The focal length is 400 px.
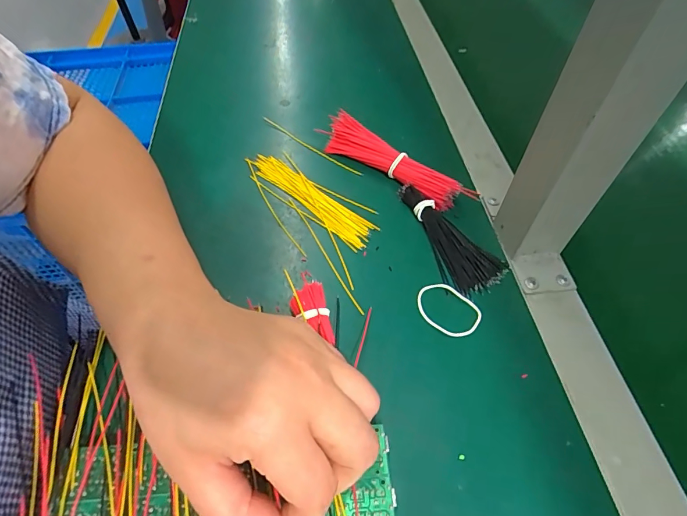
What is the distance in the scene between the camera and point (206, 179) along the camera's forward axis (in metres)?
0.371

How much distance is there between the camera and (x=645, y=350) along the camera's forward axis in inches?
25.57

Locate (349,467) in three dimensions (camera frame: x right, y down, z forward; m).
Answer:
(0.003, 0.095, 0.180)

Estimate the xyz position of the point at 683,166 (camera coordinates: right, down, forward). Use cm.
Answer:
(32.9, -8.8, 38.3)

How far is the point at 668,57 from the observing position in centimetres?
17.6

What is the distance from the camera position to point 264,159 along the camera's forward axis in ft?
1.221

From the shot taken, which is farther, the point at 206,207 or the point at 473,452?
the point at 206,207

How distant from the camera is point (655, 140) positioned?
35.6cm

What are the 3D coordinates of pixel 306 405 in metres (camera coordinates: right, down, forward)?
(-0.015, 0.062, 0.167)

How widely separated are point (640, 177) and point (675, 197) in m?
0.051

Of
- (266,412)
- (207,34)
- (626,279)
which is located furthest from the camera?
(207,34)

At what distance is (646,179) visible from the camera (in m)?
0.410

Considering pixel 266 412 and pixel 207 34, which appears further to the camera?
pixel 207 34

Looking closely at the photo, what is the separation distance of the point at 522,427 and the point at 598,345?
8.0 centimetres

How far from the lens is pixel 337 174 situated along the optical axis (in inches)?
14.46

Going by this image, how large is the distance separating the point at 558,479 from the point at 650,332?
20.85 inches

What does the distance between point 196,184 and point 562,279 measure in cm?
31.8

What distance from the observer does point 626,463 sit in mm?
221

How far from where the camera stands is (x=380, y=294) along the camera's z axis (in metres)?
0.287

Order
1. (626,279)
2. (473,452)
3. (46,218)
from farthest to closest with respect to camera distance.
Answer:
(626,279) > (46,218) > (473,452)

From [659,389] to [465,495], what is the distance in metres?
0.689

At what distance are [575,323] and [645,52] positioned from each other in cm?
16.9
